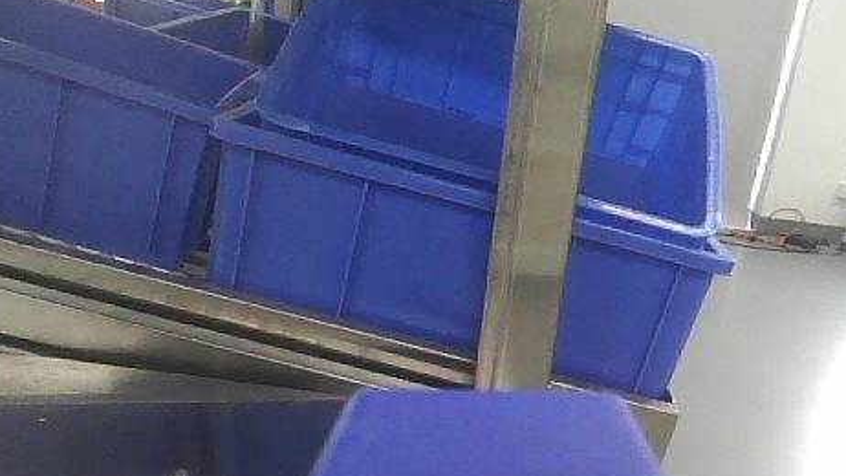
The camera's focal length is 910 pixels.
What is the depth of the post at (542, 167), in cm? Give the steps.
Real size ≈ 6.4 cm
Endpoints: (501, 161), (581, 173)
Apparent size = √((581 − 501)² + (173 − 161)²) = 81 px
Distance from the camera = focal length × real size ÷ apparent size = 910 × 6.4 ÷ 81 = 71.9 cm
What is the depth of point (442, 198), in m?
0.801
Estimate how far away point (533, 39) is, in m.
0.692
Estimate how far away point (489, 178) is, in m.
0.794
